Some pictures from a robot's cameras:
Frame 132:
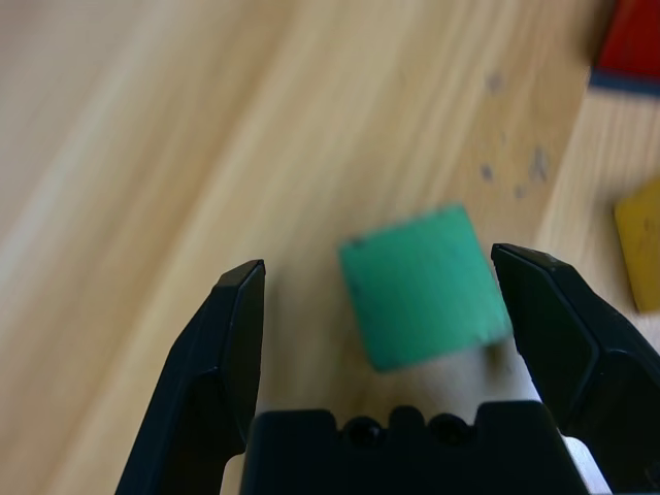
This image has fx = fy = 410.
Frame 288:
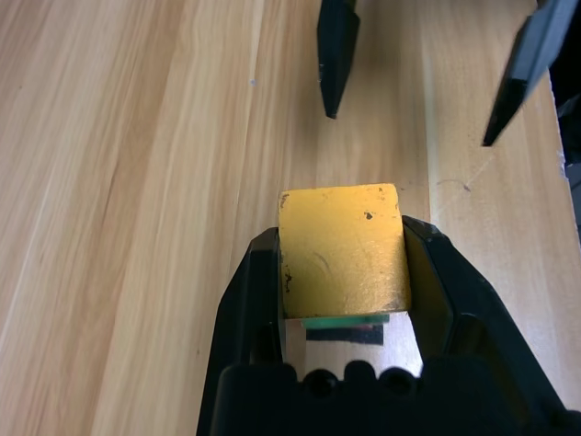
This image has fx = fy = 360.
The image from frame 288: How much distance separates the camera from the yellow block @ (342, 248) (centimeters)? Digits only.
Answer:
11.5
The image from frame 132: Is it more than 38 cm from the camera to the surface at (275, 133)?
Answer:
no
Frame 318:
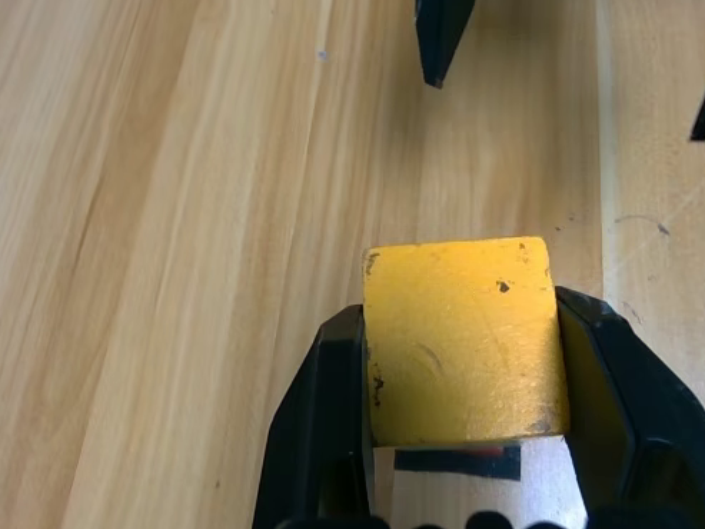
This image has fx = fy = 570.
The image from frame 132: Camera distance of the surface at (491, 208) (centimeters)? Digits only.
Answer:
15.8
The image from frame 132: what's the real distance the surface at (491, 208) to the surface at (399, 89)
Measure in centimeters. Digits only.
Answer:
6.7
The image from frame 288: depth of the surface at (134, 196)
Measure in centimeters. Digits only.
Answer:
28.2
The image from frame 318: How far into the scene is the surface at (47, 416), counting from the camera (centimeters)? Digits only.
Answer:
25.6
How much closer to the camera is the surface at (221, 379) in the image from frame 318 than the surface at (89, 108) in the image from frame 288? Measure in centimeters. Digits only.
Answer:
5.0
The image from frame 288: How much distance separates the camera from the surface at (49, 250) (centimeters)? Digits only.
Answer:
27.1
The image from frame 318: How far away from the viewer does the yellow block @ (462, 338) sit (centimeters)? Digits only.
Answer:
11.3
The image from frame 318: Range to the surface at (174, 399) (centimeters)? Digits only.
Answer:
25.0
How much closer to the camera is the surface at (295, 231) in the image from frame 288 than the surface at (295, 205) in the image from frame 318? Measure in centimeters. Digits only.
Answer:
15.4
